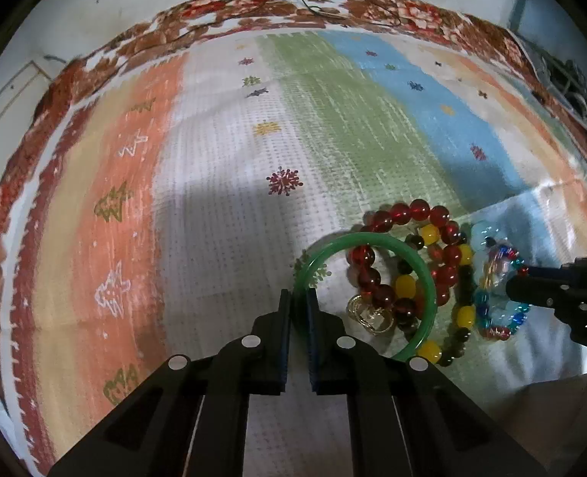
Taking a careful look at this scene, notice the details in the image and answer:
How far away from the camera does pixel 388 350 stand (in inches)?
4.16

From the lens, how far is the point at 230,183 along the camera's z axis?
15.0cm

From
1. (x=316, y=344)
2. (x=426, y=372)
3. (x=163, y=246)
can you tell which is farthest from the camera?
(x=163, y=246)

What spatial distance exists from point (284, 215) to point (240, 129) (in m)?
0.092

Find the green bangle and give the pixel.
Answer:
(371,240)

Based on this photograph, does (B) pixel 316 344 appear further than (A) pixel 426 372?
Yes

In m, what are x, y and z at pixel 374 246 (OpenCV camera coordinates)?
(0.045, 0.004, 0.125)

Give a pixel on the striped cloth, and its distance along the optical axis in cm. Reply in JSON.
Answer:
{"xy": [217, 218], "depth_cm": 13.9}

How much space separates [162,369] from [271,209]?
106mm

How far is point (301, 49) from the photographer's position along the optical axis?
25.8 cm

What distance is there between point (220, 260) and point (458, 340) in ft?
0.485

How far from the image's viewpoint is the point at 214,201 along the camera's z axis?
0.144 meters

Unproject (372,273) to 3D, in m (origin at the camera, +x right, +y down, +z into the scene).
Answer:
(0.042, 0.019, 0.119)

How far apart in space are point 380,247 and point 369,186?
0.044 m

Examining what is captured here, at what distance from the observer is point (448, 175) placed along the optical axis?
0.504ft

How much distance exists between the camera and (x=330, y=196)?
145 mm

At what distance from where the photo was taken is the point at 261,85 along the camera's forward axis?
0.208 m

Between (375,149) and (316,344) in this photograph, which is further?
(375,149)

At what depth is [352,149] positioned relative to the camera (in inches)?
6.41
